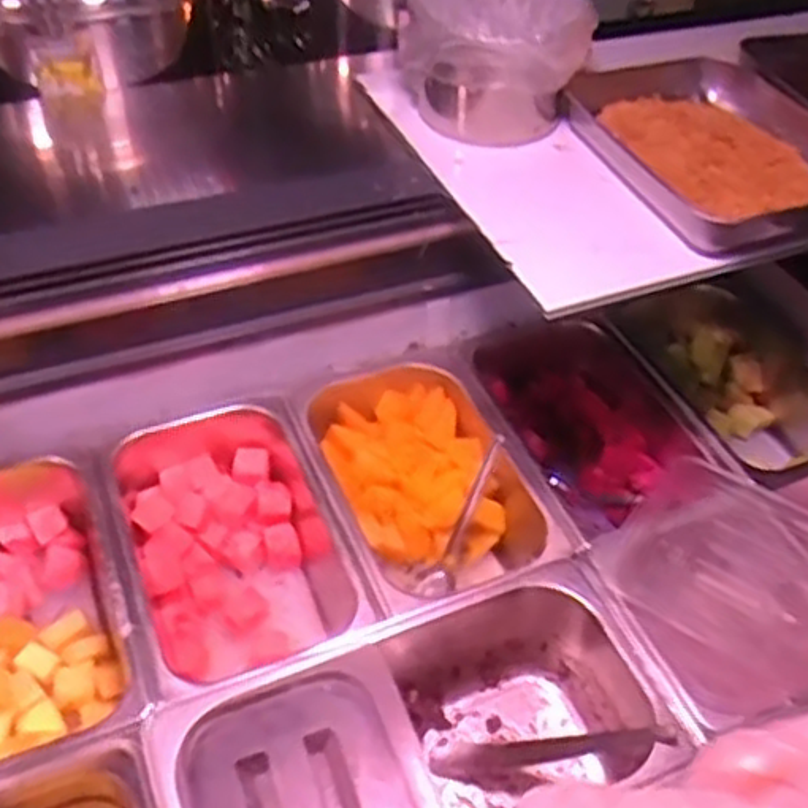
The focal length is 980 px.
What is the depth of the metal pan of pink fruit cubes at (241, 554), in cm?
79.5
